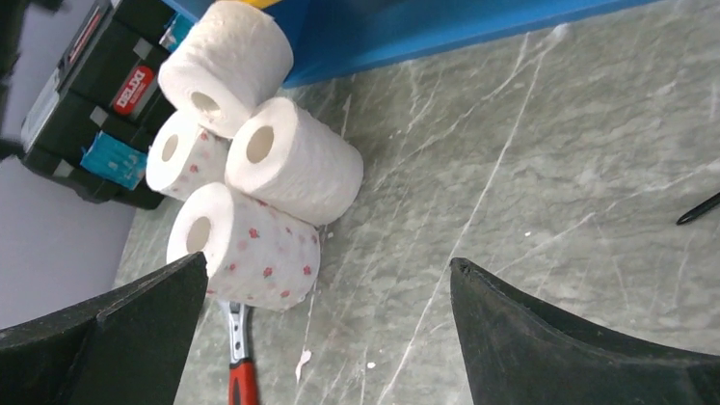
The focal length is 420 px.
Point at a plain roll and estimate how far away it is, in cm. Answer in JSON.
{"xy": [295, 166], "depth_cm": 38.2}
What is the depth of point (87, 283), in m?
0.777
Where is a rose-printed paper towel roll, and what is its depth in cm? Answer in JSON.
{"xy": [257, 245], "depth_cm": 38.6}
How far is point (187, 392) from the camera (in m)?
0.519
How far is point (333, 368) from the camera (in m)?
0.391
